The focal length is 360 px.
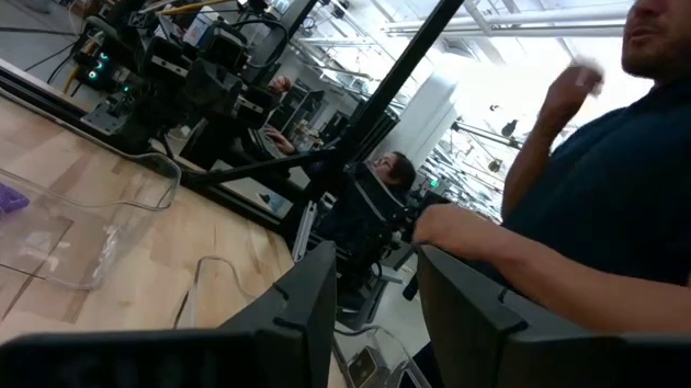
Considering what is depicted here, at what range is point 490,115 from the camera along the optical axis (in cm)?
377.0

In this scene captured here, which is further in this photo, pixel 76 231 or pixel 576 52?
pixel 576 52

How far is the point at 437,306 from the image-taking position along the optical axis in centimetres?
8.7

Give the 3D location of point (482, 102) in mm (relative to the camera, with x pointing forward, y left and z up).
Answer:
(3758, -1455, 975)

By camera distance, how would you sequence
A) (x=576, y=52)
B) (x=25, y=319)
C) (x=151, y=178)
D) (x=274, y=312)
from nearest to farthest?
(x=274, y=312)
(x=25, y=319)
(x=151, y=178)
(x=576, y=52)

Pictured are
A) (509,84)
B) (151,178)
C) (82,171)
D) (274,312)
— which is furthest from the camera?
(509,84)

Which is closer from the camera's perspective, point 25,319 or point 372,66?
point 25,319

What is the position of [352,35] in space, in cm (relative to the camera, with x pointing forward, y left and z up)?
(419.8, -8.6, 187.3)

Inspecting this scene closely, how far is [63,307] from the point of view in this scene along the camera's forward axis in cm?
27.5

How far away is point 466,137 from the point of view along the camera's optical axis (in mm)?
3911

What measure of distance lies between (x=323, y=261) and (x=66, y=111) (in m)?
0.643

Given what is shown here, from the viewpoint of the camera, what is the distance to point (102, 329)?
280 mm

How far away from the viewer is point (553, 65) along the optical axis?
3.103 m

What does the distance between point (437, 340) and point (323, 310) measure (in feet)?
0.101

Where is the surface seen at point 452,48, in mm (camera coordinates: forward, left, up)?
(3672, -1112, 1510)

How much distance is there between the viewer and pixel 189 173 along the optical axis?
623mm

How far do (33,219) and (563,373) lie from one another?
0.430m

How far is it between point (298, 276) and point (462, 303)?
0.036 meters

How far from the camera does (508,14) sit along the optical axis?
292.2 cm

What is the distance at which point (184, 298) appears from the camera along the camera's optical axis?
371 millimetres

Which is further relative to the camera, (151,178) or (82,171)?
(151,178)

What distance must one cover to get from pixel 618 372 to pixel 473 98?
4102mm

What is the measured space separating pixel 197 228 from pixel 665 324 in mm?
533
